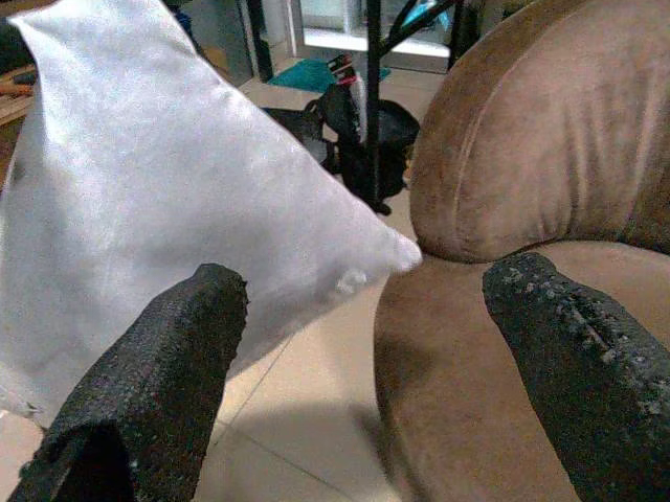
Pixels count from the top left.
range to the spot at pixel column 362, row 124: 1.24 m
far object the spot at pixel column 116, row 371 vs the spot at pixel column 422, row 191: the spot at pixel column 422, row 191
depth of the spot at pixel column 129, row 163: 0.25 m
lens-to-spot at pixel column 269, row 393 distance: 0.93 m
viewer distance to the spot at pixel column 220, row 380: 0.09 m
lens-to-spot at pixel column 125, row 228 distance: 0.26 m
est. distance the spot at pixel column 116, row 371 to the spot at pixel column 422, row 191: 0.54 m
